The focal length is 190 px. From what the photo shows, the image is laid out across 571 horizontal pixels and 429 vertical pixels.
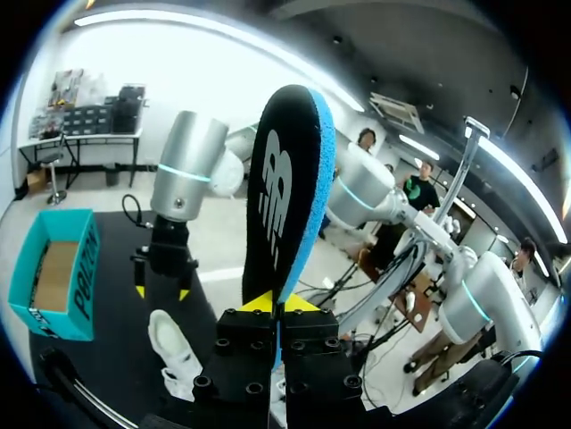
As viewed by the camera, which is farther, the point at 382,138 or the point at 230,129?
the point at 382,138

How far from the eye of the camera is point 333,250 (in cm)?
267.8

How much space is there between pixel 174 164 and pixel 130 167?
3.111m

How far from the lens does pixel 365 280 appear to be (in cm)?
229.1

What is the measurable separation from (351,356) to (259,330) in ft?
4.206

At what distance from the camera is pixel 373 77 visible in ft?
8.647

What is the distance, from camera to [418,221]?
0.609m

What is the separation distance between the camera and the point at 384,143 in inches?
182.80

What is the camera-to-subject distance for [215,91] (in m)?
2.257

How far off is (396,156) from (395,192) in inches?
224.07

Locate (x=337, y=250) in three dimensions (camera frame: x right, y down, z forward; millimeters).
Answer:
(816, 469, 2730)

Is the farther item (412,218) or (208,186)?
(412,218)

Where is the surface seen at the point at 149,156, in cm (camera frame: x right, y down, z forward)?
(-209.9, -98.0, 229.4)

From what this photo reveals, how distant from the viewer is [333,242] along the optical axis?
287.8cm

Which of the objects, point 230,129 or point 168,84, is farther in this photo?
point 230,129

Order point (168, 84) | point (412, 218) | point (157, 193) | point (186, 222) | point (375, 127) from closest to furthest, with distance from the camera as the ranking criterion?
point (157, 193), point (186, 222), point (412, 218), point (168, 84), point (375, 127)

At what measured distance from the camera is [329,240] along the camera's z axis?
288.5 cm

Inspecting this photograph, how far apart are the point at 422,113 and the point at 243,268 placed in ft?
12.669

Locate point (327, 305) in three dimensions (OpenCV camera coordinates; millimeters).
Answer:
(326, 627, 1255)

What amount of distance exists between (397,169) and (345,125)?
238.8 cm

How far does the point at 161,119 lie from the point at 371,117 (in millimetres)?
4527

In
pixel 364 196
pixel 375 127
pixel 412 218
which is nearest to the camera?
pixel 364 196

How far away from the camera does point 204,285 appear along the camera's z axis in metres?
1.412
